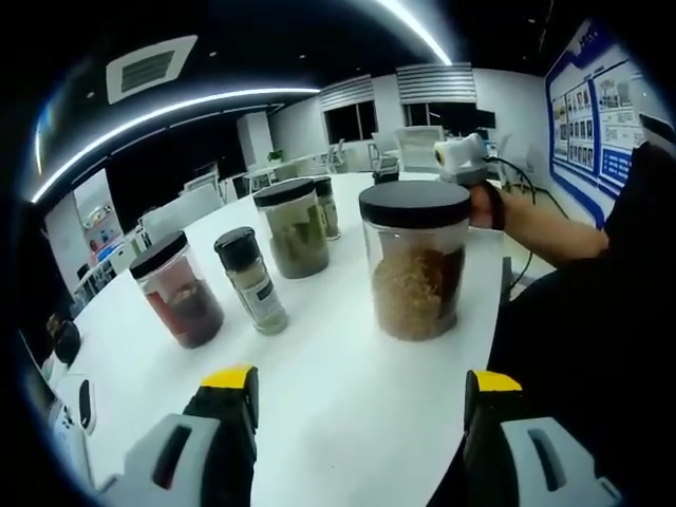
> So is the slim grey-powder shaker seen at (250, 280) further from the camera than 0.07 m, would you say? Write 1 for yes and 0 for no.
1
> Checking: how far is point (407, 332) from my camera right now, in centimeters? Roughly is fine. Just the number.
18
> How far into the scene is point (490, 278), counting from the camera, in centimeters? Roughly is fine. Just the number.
24
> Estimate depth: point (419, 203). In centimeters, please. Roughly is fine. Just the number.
13
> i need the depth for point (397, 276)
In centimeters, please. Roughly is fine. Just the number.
16
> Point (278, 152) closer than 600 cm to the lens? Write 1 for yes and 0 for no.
1
